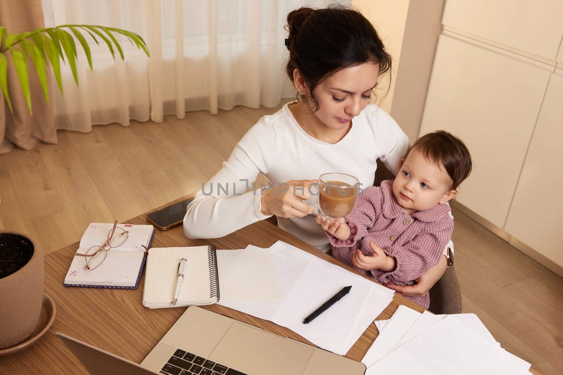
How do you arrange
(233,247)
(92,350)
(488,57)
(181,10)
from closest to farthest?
(92,350)
(233,247)
(488,57)
(181,10)

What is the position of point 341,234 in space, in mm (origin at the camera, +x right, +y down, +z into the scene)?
(160, 125, 1341)

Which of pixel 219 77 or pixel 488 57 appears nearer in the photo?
pixel 488 57

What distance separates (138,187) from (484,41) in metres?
2.07

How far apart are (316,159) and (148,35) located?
2.40 metres

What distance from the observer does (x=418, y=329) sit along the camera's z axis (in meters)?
1.07

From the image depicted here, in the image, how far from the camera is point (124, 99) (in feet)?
11.8

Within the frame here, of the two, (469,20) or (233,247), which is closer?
(233,247)

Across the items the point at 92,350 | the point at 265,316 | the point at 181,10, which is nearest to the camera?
the point at 92,350

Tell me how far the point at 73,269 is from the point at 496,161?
221 cm

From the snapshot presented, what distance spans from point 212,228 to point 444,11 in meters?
2.05

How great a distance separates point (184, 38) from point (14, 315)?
10.3 ft

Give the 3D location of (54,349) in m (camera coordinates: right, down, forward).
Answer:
(-0.44, 0.31, 0.98)

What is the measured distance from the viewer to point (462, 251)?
2674 mm

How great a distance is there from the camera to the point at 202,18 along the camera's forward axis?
12.1 ft

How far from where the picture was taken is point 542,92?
236cm

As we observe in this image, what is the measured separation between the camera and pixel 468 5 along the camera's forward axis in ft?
8.45

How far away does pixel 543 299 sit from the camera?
2379mm

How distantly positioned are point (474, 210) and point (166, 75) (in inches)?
93.0

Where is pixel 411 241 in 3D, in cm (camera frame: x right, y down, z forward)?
(37, 15, 143)

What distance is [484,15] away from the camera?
2521 millimetres

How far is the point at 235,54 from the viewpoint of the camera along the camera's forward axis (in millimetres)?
3951

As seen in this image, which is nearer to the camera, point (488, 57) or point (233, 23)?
point (488, 57)
